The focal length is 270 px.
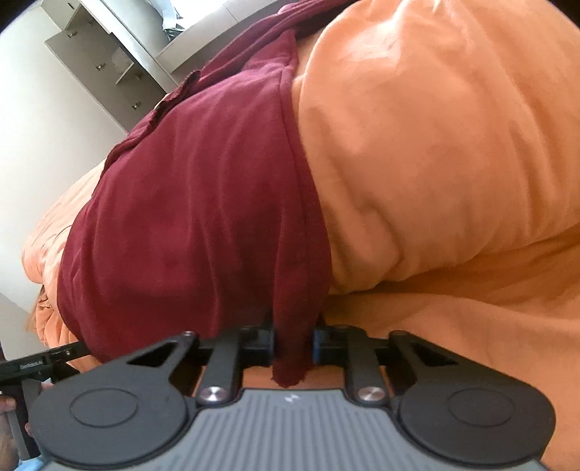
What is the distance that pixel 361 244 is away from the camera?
0.363 ft

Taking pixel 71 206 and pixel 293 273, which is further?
pixel 71 206

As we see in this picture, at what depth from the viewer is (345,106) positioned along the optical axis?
96mm

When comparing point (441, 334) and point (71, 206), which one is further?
point (71, 206)

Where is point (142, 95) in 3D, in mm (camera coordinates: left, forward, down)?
(1391, 1867, -1433)

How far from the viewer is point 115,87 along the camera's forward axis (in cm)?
161.5

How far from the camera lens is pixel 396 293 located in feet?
0.472

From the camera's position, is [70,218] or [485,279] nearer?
[485,279]

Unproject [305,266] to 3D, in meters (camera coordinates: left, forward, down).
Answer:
(-0.004, 0.108, 0.005)

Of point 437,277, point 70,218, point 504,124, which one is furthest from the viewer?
point 70,218

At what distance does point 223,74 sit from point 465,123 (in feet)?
0.742

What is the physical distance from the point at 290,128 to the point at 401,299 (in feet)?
0.348

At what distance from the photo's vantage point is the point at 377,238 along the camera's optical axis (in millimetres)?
110

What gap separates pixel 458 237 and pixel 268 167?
8.8 centimetres

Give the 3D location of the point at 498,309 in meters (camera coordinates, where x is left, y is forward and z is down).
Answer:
(-0.110, 0.112, 0.031)

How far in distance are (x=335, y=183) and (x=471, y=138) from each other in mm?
59

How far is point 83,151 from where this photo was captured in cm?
144.9

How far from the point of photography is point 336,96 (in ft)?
0.320

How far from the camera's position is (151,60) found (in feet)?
4.621

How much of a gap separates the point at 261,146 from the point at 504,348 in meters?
0.158

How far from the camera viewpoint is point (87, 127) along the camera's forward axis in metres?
1.460

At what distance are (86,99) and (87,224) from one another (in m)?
2.234

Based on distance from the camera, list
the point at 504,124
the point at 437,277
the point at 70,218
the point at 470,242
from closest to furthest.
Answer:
the point at 504,124
the point at 470,242
the point at 437,277
the point at 70,218
